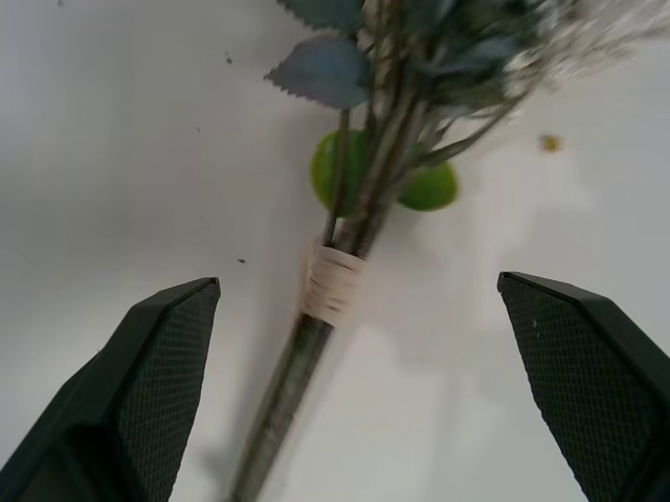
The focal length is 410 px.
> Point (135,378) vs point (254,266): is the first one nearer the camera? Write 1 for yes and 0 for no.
1
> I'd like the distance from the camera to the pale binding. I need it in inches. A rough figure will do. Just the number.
5
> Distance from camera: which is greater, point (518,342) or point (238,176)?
point (238,176)
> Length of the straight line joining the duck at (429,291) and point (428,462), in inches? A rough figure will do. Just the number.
Can't see any duck.
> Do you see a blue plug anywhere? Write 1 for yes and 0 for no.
0
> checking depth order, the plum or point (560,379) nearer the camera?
Not visible.
